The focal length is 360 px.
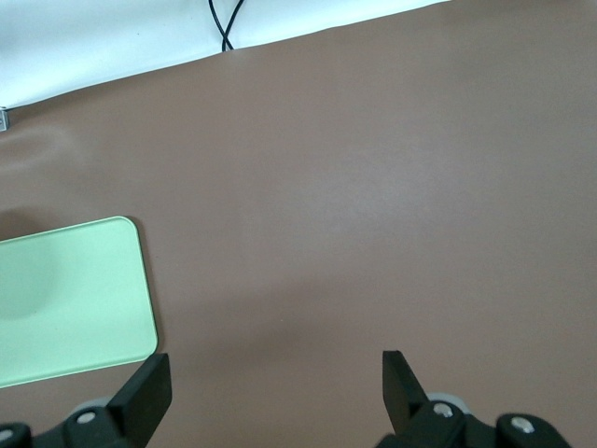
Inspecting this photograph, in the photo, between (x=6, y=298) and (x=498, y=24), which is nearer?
(x=498, y=24)

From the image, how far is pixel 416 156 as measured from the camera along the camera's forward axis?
2.078ft

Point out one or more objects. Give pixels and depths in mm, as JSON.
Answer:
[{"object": "tray", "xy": [66, 299], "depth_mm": 665}]

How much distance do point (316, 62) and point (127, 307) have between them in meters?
0.56

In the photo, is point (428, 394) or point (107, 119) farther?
point (107, 119)

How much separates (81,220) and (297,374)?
1.610 feet

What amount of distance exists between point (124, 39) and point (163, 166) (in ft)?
0.83

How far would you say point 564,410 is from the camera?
608 millimetres

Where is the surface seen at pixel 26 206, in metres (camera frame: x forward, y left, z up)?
(0.682, 0.524, 0.036)

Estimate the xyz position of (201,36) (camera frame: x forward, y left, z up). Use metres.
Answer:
(0.664, 0.183, 0.349)

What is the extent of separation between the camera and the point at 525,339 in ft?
2.02

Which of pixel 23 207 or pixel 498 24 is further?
pixel 23 207

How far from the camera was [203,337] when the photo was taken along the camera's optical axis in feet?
2.15

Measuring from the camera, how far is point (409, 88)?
25.05 inches

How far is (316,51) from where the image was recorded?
0.65 metres

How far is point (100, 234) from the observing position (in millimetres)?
665

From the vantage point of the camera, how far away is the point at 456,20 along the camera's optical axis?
0.63 metres

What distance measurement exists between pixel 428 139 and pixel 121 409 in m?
0.63
